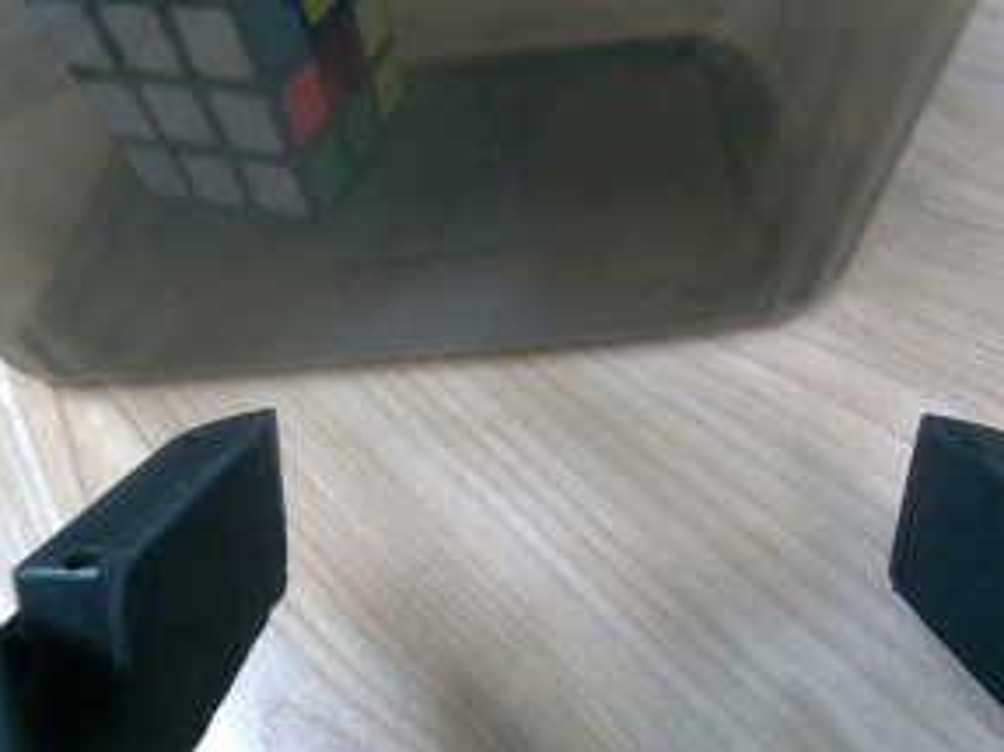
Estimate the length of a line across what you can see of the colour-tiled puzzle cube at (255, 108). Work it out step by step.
Real size ≈ 4.4 cm
Opposite edges: (92, 108), (397, 108)
Size in pixels = 397 - 92 = 305 px
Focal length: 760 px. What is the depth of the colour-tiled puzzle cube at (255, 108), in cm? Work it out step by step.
Depth = focal length * real size / size in pixels = 760 * 4.4 / 305 = 11.0 cm
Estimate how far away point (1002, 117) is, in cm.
19.7
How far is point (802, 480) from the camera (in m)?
0.142
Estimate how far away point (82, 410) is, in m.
0.171
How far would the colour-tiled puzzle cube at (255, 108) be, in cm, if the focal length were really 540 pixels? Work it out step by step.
Depth = focal length * real size / size in pixels = 540 * 4.4 / 305 = 7.8 cm
